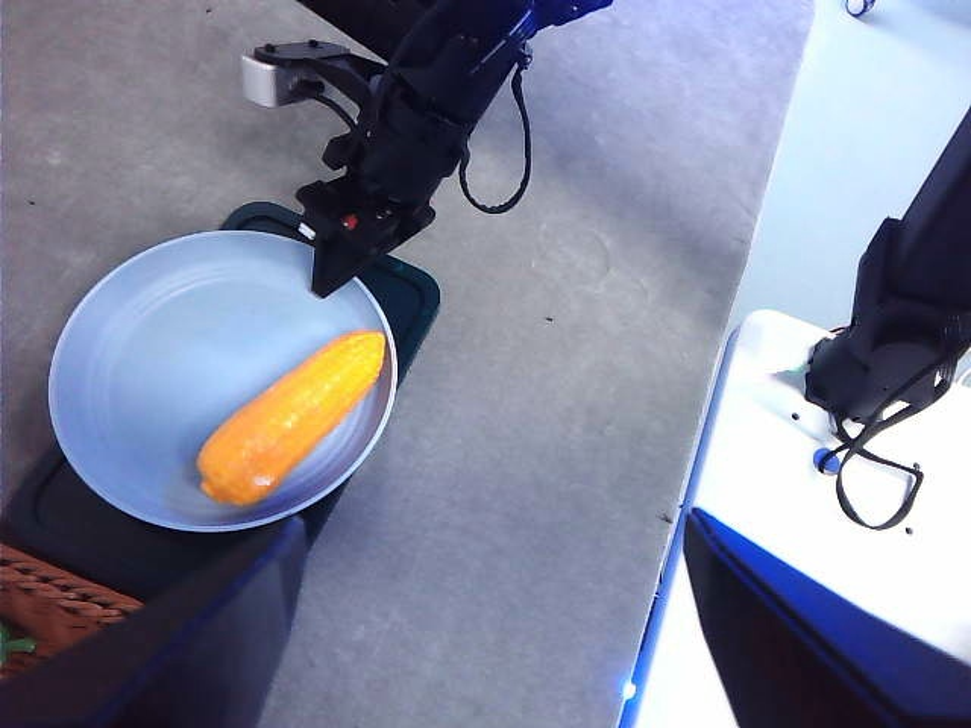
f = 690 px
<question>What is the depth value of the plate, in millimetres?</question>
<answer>451</answer>
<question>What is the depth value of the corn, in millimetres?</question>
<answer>402</answer>
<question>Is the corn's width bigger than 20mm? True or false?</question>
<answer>True</answer>
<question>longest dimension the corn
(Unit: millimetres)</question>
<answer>139</answer>
